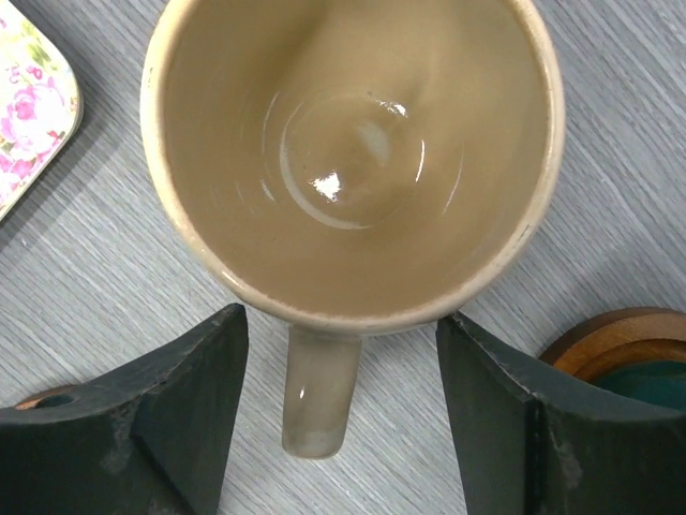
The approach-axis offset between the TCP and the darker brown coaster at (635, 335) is fourteen millimetres.
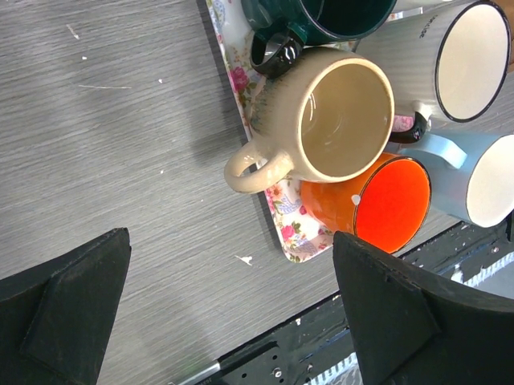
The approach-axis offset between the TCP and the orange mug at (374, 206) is ninety millimetres.
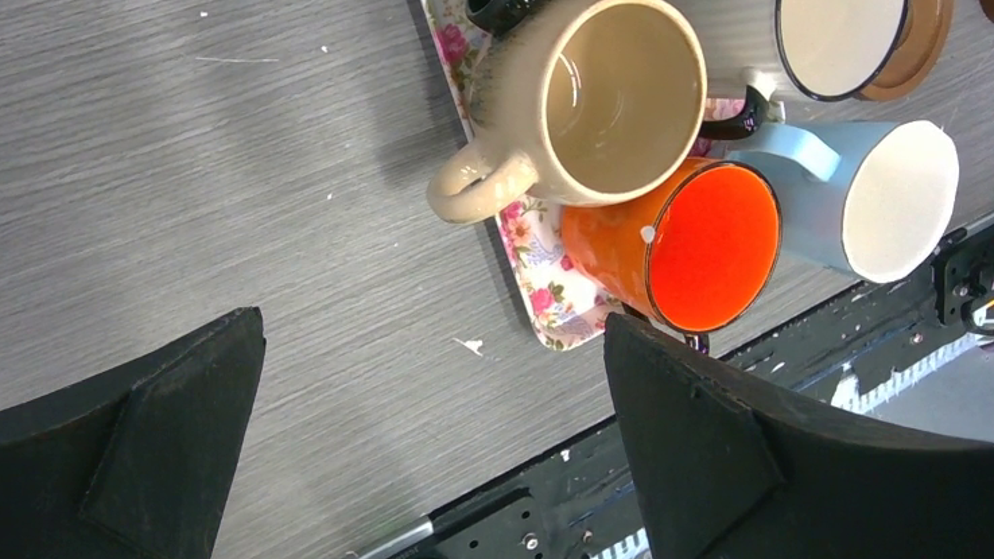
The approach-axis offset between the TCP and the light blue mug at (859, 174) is one hundred twenty-two millimetres.
